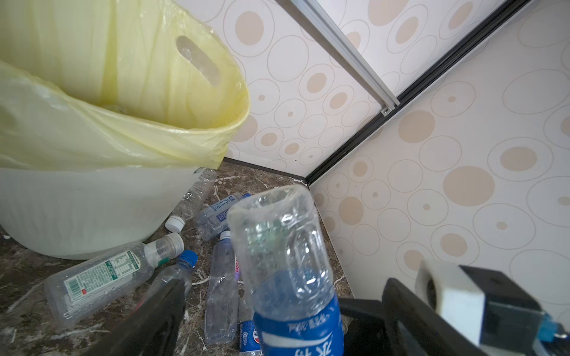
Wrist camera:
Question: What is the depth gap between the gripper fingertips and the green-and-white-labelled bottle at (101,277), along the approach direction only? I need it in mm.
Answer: about 118 mm

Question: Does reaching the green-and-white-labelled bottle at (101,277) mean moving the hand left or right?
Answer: left

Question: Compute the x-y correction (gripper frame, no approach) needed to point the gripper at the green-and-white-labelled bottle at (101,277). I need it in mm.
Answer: left by 232 mm, down by 136 mm

